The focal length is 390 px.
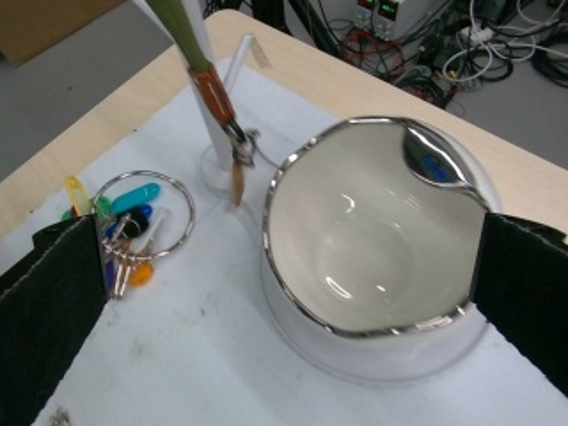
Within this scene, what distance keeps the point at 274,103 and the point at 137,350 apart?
255 millimetres

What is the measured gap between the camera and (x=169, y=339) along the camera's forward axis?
0.282 metres

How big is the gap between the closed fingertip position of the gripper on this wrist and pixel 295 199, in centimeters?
14.8

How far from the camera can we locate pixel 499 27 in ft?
4.149

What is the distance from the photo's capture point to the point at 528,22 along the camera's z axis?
1.278m

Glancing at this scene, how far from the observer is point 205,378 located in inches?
10.56

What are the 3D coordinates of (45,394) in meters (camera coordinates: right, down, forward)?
(-0.043, 0.033, 0.066)

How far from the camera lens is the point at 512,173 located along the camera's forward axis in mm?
349

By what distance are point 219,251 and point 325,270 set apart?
8.8cm

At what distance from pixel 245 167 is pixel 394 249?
0.456 ft

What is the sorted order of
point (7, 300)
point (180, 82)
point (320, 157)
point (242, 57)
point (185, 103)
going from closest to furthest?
1. point (7, 300)
2. point (320, 157)
3. point (242, 57)
4. point (185, 103)
5. point (180, 82)

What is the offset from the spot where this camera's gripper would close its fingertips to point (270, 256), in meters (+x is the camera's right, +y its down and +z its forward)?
(-0.006, 0.020, 0.123)

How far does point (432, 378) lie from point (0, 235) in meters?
0.399

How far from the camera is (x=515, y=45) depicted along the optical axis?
4.060 feet

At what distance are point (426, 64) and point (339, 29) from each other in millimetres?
332

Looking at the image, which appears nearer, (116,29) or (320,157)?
(320,157)

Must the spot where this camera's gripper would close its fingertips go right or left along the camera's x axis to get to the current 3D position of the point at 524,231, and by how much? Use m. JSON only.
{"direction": "right", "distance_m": 0.052}

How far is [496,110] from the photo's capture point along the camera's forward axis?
45.58 inches

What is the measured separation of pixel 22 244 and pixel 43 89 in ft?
4.477

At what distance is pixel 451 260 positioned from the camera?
0.237 metres

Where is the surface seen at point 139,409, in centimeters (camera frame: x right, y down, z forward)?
(-10.2, 13.8, 26.1)

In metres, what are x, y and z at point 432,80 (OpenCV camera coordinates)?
(0.443, -0.400, 1.208)

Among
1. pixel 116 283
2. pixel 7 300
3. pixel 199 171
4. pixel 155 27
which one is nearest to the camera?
pixel 7 300

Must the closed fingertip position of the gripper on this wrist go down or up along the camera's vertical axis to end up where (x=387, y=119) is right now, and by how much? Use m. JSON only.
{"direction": "up", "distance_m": 0.059}

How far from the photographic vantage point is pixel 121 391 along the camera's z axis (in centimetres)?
26.7

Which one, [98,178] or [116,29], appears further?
[116,29]

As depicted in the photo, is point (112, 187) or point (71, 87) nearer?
point (112, 187)
